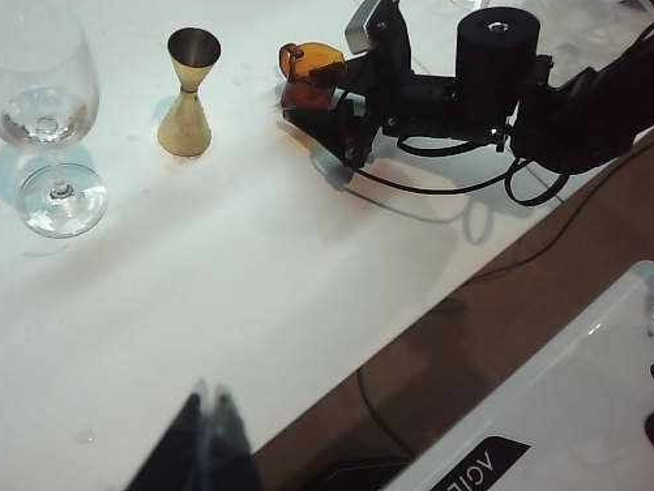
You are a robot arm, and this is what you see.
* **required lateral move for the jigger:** left
